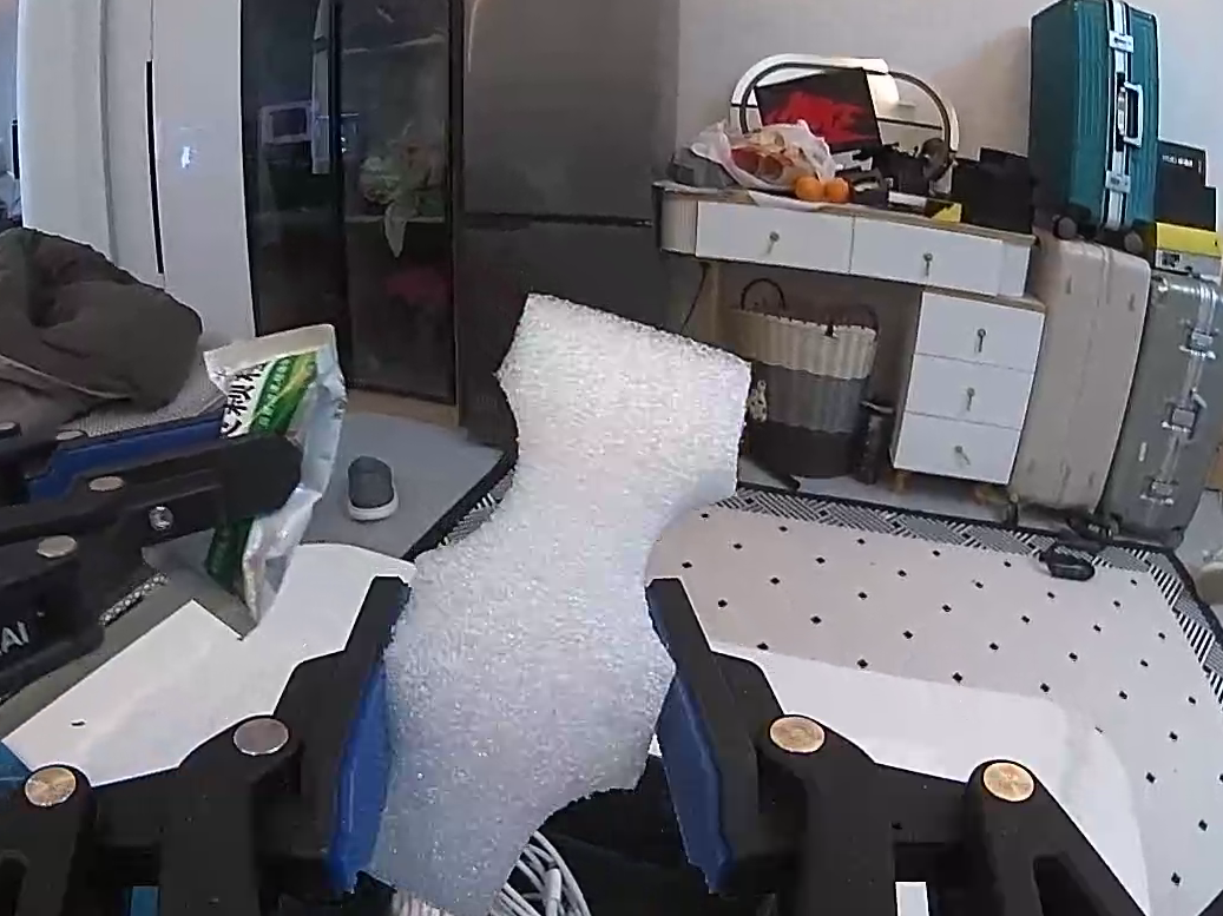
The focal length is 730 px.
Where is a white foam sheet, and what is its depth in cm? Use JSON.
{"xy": [527, 663], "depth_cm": 9.5}
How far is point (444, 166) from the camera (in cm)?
190.8
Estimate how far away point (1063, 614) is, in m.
1.20
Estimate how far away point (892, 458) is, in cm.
169.0
